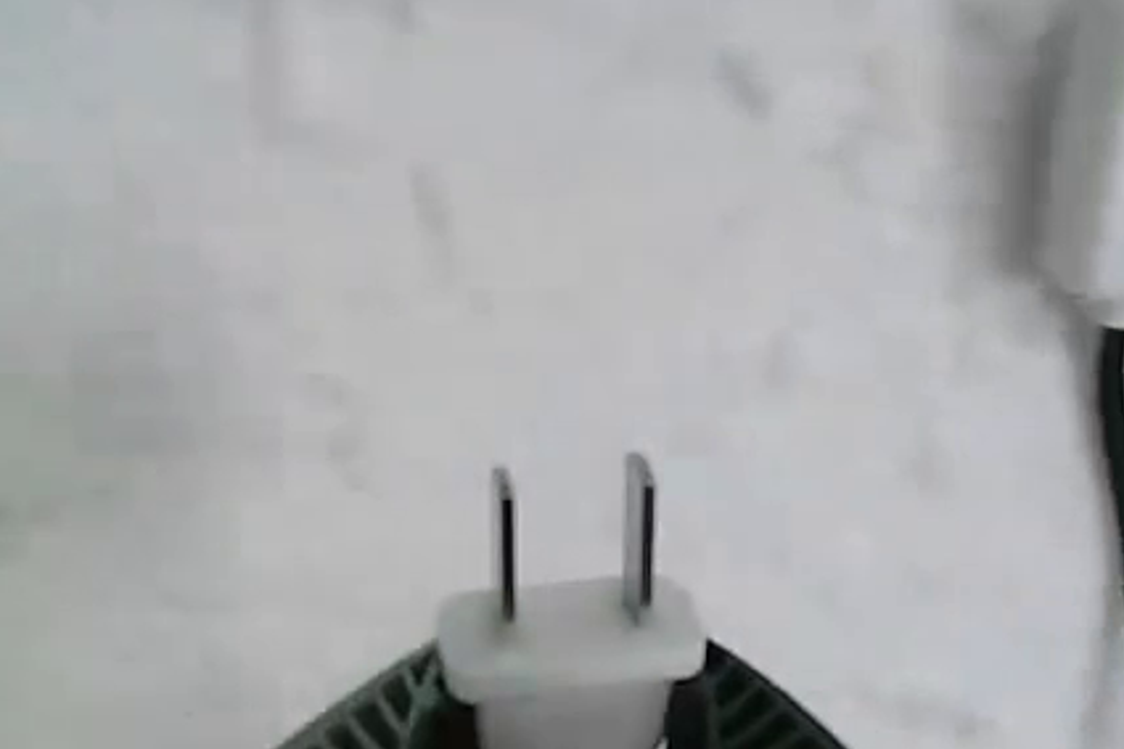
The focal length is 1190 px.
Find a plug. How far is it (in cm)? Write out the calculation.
Position in the image: (564, 668)
Opposite edges: (476, 725), (705, 651)
Apparent size = √((705 - 476)² + (725 - 651)²) = 241 px
Physical size ≈ 2.4 cm
Depth = focal length × physical size / apparent size = 1190 × 2.4 / 241 = 11.9 cm
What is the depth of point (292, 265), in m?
0.201
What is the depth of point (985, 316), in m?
0.207
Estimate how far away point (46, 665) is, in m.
0.240
